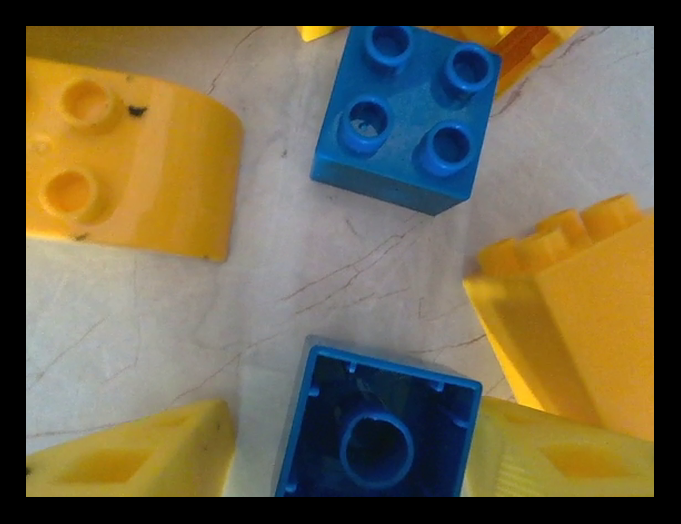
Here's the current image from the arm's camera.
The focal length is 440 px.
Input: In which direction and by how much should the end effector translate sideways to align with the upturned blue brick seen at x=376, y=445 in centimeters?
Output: Right 0.6 cm.
